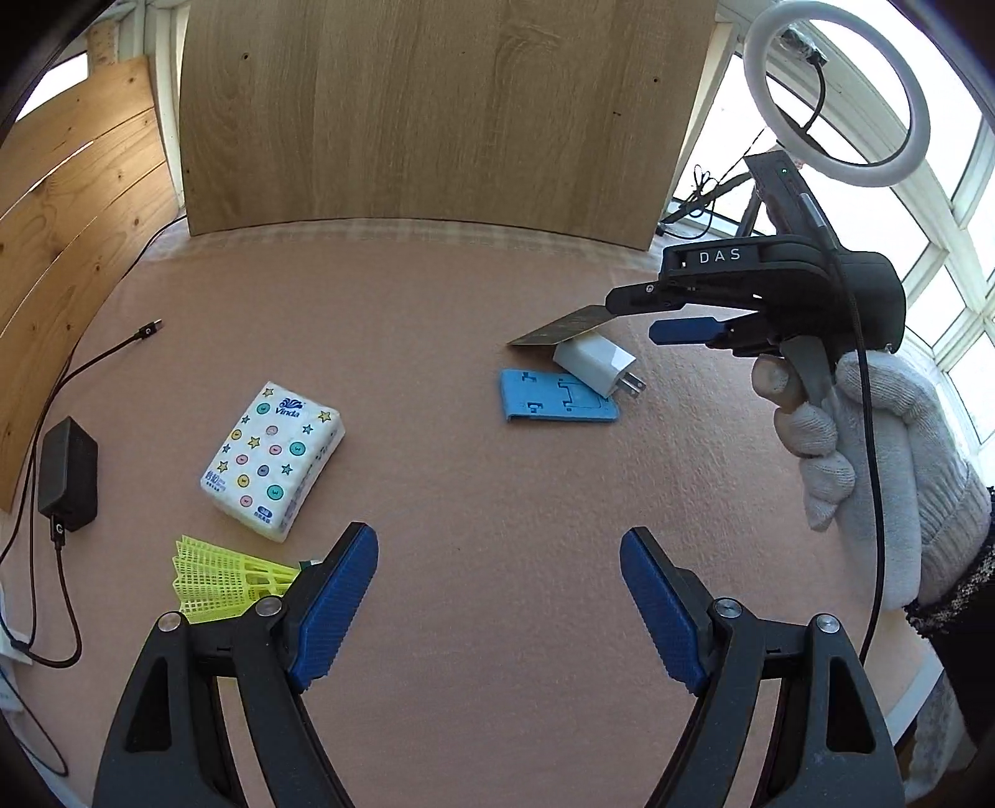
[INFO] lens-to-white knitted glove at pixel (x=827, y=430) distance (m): 0.124
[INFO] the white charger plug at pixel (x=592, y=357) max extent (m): 0.062
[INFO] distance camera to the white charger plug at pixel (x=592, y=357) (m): 0.237
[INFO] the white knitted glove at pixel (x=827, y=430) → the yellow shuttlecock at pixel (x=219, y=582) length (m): 0.265
